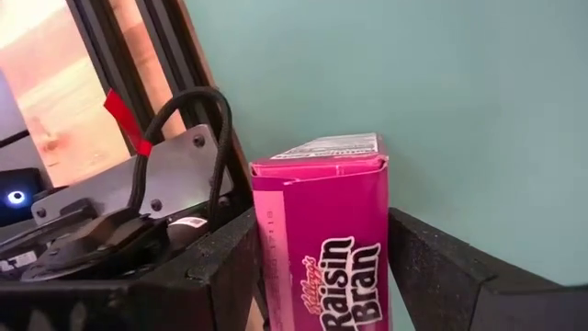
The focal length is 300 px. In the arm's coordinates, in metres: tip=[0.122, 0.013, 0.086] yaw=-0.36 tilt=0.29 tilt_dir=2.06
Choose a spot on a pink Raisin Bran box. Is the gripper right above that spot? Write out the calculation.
Pink Raisin Bran box: pixel (322, 183)
Where the gripper would land: (324, 220)
Error right in the image ≈ 0.002 m
Error up in the image ≈ 0.020 m
Image right, in the arm's axes = (cos(yaw), sin(yaw)) = (cos(-0.36), sin(-0.36)) = (0.936, -0.352)
Image up, in the arm's axes = (-sin(yaw), cos(yaw)) = (0.352, 0.936)
Move = error right × image right + error up × image up = 0.002 × (0.936, -0.352) + 0.020 × (0.352, 0.936) = (0.009, 0.018) m
Goal = tip + move = (0.122, 0.013) + (0.009, 0.018) = (0.131, 0.031) m
Length of the move = √(0.009² + 0.018²) = 0.02012 m
Lined up (within 0.02 m)? 0.02012 ≥ 0.02, so no
